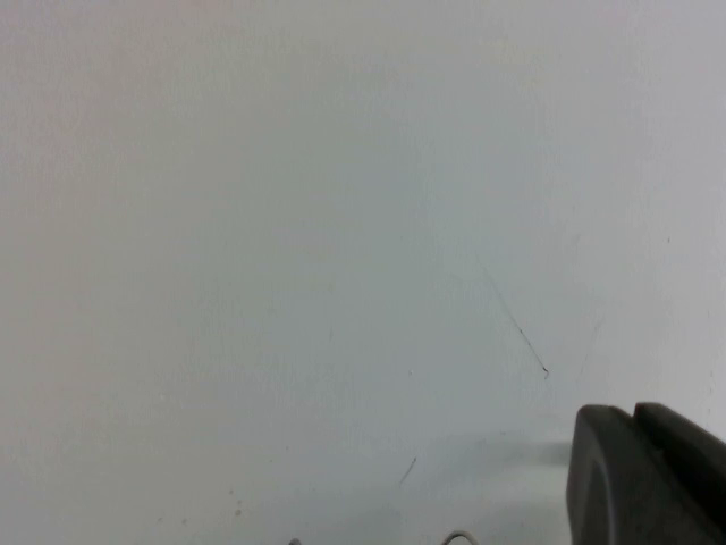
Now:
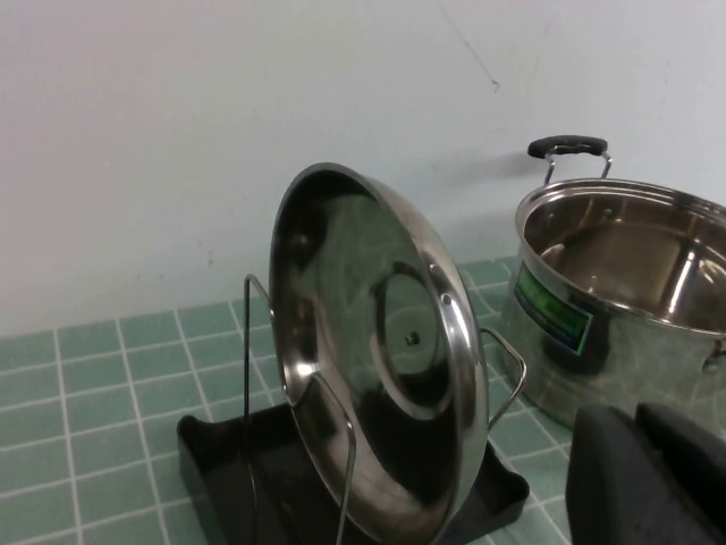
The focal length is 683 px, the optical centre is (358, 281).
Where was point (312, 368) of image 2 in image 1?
out of view
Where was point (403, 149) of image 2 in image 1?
[451, 420]
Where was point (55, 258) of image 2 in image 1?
[85, 488]
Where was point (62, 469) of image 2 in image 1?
out of view
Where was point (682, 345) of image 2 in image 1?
out of view
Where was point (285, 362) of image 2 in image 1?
out of view
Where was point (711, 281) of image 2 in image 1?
out of view
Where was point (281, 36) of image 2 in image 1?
[353, 302]
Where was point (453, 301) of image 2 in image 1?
out of view
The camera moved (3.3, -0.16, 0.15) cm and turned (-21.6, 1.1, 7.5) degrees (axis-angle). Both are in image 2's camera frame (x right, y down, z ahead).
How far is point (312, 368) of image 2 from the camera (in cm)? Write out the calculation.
Same point in image 1: out of view, so can't triangulate
Estimated depth ≈ 50.3 cm
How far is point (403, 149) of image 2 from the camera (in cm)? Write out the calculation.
Same point in image 1: (451, 420)
Lens distortion: small
Corrected for the turn = (451, 420) rotated by (21.6, -1.1, -7.5) degrees = (438, 148)
Shift in x = 438 - 403 = 35 px
Pixels from centre = 438 - 358 = 80 px
Depth = (focal length × move right - pixels from centre × move ahead) / shift = (683 × 3.3 - 80 × 0.15) / 35 = (2253.9 - 12) / 35 = 2241.9 / 35 = 64.1 cm
